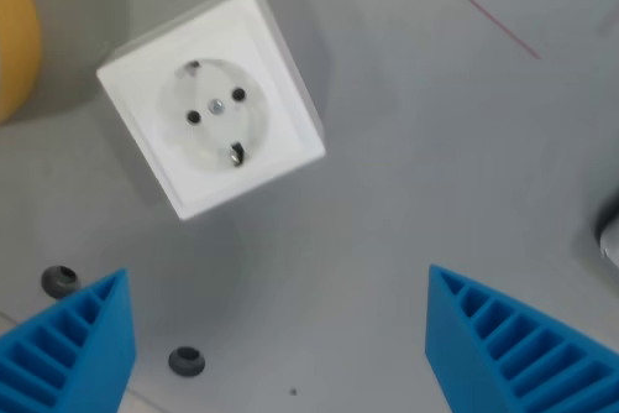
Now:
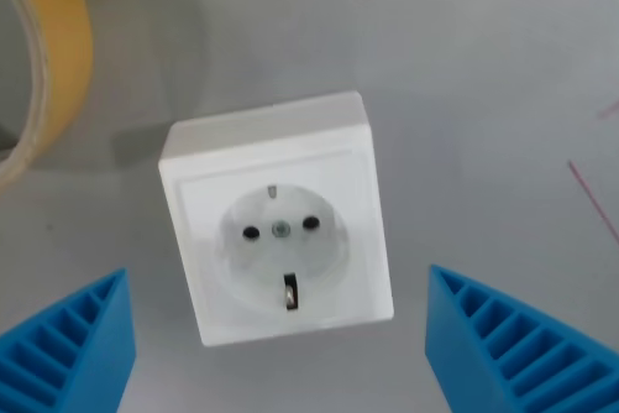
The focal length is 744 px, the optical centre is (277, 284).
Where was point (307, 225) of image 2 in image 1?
[236, 97]
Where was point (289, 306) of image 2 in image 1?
[236, 164]
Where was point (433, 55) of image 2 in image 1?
out of view
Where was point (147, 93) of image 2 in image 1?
[87, 31]
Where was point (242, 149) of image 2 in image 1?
[157, 41]
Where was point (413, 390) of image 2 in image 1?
[388, 231]
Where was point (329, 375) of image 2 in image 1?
[312, 237]
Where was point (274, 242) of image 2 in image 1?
[215, 120]
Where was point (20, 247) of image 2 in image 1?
[29, 193]
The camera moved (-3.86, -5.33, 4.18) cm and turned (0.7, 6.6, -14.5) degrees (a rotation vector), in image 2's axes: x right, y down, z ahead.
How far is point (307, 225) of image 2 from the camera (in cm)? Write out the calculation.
Match in image 1: (236, 97)
Lens distortion: small
Corrected for the turn = (236, 97) rotated by (-0.7, -6.6, 14.5) degrees = (198, 90)
Shift in y = 90 - 225 = -135 px
Pixels from centre = 90 - 284 = -194 px
Depth = (focal length * move down - pixels from centre * move ahead) / shift = (744 * (-5.33) - (-194) * 4.18) / (-135) = (-3965.52 - (-810.92)) / (-135) = -3154.6 / (-135) = 23.4 cm
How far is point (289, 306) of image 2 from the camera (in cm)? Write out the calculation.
Match in image 1: (236, 164)
Lens distortion: small
Corrected for the turn = (236, 164) rotated by (-0.7, -6.6, 14.5) degrees = (181, 155)
Shift in y = 155 - 306 = -151 px
Pixels from centre = 155 - 284 = -129 px
Depth = (focal length * move down - pixels from centre * move ahead) / shift = (744 * (-5.33) - (-129) * 4.18) / (-151) = (-3965.52 - (-539.22)) / (-151) = -3426.3 / (-151) = 22.7 cm
